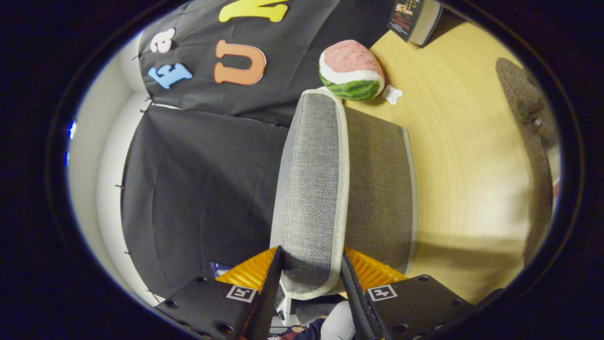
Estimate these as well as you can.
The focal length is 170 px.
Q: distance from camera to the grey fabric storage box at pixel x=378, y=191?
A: ~0.171 meters
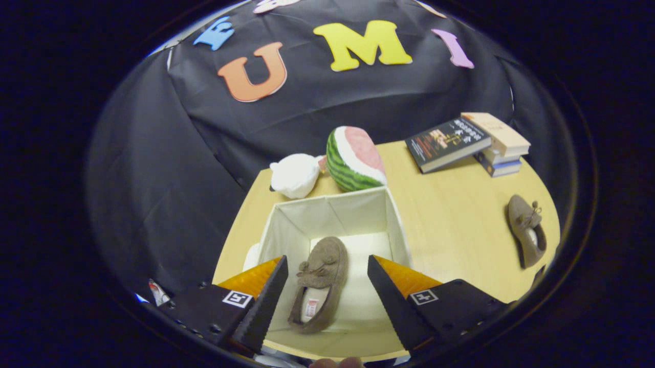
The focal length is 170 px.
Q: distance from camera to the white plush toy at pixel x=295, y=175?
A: ~0.457 meters
